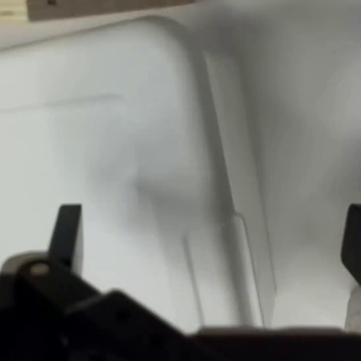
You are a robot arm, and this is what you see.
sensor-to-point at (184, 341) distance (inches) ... 3.4
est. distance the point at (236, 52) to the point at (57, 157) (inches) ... 5.1
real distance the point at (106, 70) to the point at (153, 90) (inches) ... 0.7
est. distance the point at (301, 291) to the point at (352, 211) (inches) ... 6.0
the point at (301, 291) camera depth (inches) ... 11.9
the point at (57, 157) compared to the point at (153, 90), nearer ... point at (153, 90)
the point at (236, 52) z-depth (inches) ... 10.5
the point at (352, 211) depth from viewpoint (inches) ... 6.3
